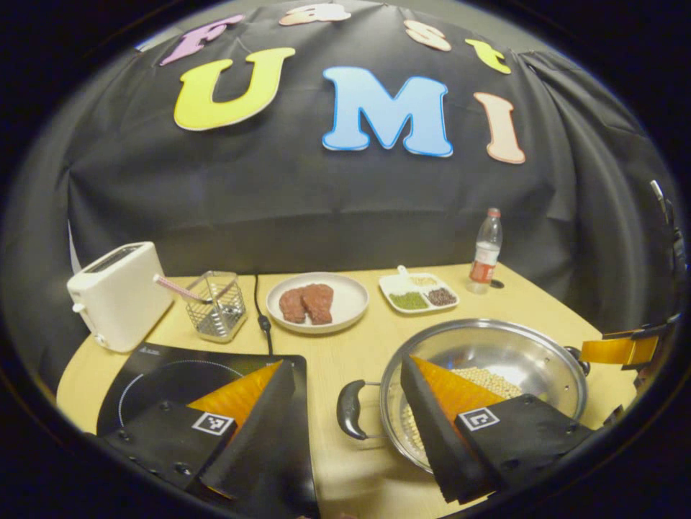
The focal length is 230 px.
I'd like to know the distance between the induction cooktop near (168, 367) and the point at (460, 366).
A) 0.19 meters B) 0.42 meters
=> B
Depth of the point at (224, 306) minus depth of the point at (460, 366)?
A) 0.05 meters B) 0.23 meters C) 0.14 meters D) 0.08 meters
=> C
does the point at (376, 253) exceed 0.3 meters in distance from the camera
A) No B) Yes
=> B
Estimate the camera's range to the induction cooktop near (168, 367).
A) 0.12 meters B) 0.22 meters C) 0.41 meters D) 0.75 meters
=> B
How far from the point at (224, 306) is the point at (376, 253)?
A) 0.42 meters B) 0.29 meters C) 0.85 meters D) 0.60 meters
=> A
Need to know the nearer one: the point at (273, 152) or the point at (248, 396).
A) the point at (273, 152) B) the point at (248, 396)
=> B
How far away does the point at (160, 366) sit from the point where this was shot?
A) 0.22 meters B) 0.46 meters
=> A
